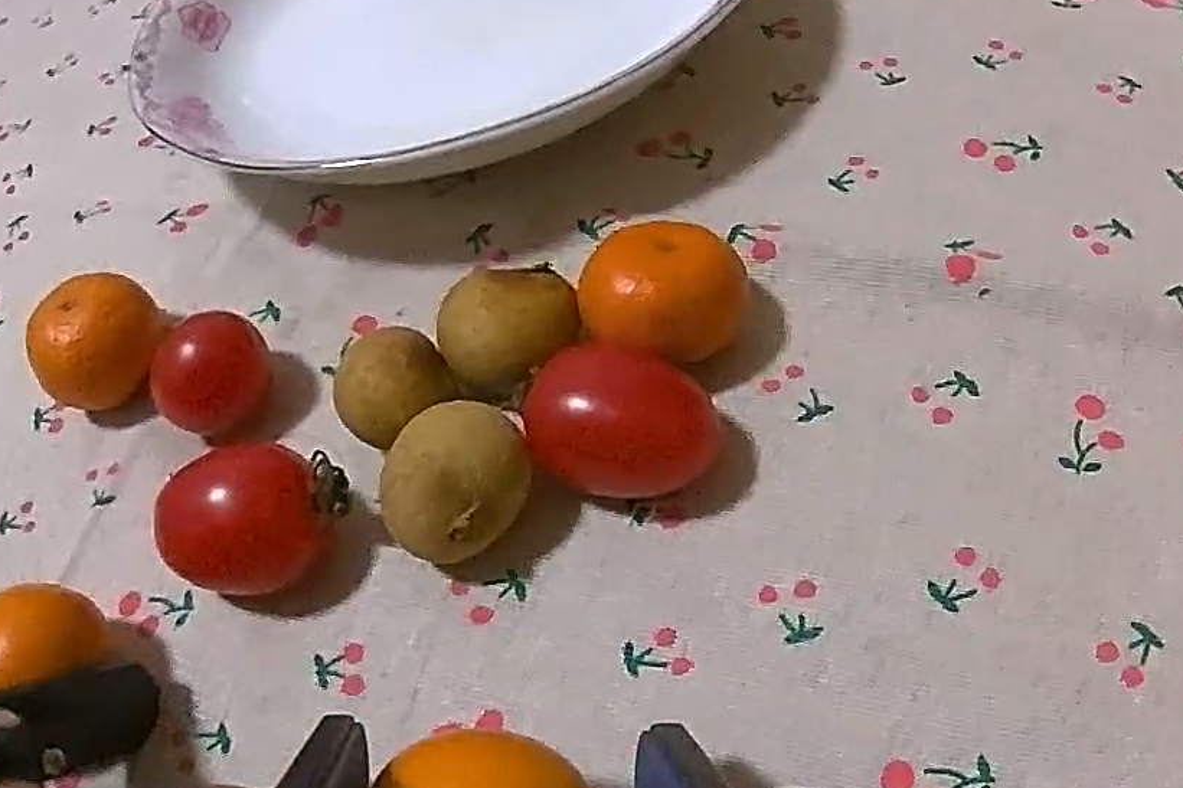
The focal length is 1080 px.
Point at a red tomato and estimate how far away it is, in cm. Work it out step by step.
Location: (618, 422)
Opposite edges: (525, 400), (719, 449)
Apparent span = sqrt((719 - 525)^2 + (449 - 400)^2) = 200 px
Real span: about 3.7 cm
Depth = focal length * real span / apparent span = 1080 * 3.7 / 200 = 20.0 cm
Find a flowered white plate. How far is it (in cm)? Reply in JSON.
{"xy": [434, 6], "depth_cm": 30.6}
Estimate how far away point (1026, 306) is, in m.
0.206
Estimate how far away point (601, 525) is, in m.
0.209
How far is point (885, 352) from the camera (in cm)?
21.1
